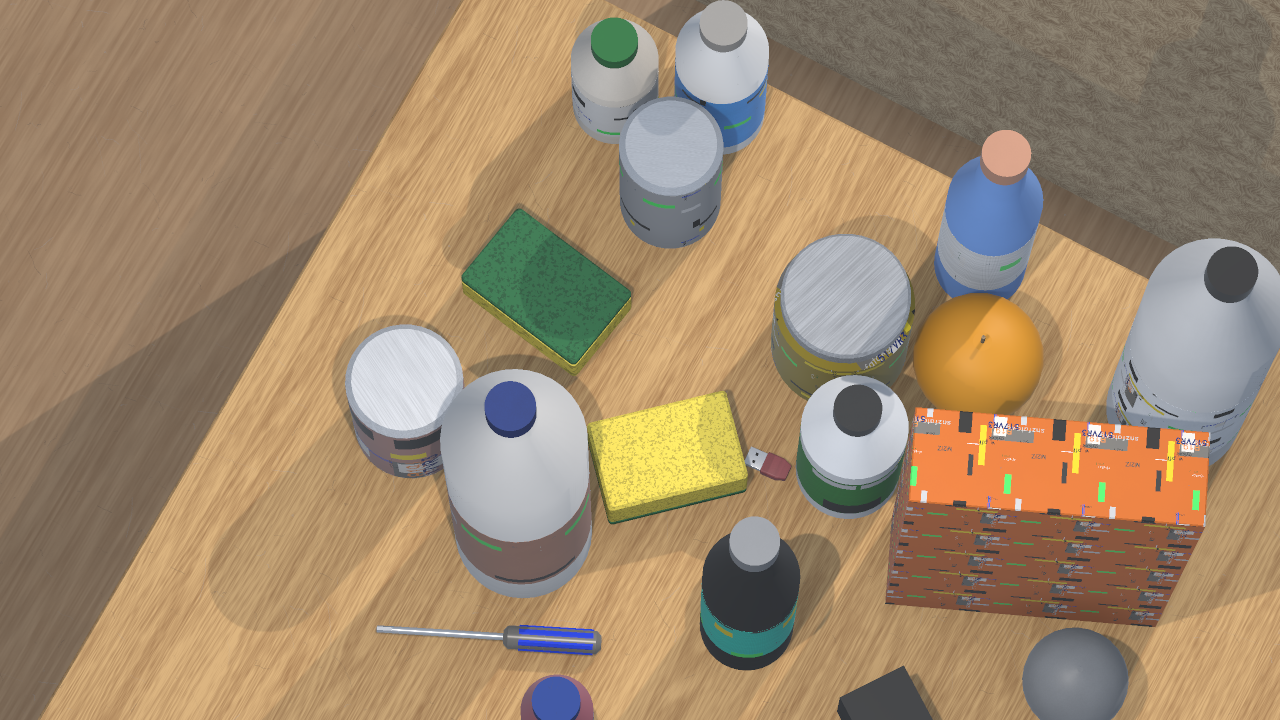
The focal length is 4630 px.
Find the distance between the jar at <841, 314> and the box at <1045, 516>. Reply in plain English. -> A straight line from the jar at <841, 314> to the box at <1045, 516> would be 0.8 ft long.
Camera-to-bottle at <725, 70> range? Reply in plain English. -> The bottle at <725, 70> lies at roughly 9.6 ft from the camera.
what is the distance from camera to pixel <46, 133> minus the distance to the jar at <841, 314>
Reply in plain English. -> Subtracting the depth of the jar at <841, 314> from that of pixel <46, 133> gives 3.5 ft.
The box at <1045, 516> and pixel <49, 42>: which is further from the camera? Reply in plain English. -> Measured from the camera, the farther of the box at <1045, 516> and pixel <49, 42> is pixel <49, 42>.
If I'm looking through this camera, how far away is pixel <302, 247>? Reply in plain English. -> From the lens, pixel <302, 247> is about 13.0 ft away.
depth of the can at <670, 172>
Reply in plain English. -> Measured from the camera, the can at <670, 172> is 9.6 ft away.
